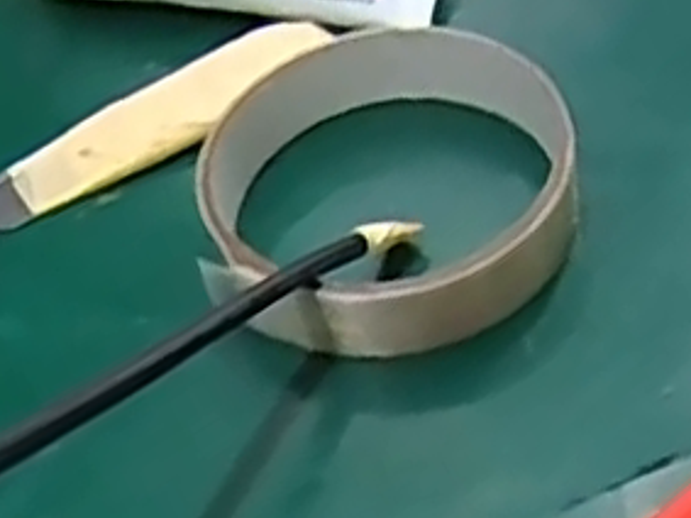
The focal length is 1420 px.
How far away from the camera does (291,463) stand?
11.37 inches

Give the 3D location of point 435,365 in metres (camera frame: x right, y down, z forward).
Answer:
(0.019, 0.022, 0.301)

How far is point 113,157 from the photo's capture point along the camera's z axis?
0.350m

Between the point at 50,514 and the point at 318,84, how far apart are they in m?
0.116

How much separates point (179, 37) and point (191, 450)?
13.1 cm

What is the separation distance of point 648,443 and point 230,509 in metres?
0.082

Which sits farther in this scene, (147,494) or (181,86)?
(181,86)

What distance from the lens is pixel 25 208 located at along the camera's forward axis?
348mm

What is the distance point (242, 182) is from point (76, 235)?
42mm

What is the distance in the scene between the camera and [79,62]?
383 millimetres

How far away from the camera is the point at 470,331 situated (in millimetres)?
302

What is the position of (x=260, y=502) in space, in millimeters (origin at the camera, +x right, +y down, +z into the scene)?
(-16, 47, 283)

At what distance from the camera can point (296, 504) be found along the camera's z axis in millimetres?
283

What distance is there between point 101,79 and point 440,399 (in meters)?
0.138

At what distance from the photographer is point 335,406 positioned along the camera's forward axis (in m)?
0.297

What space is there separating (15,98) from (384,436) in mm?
150

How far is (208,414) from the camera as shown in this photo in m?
0.296

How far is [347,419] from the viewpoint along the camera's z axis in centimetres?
29.5

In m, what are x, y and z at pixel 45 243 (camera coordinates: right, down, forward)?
(-0.069, -0.004, 0.341)
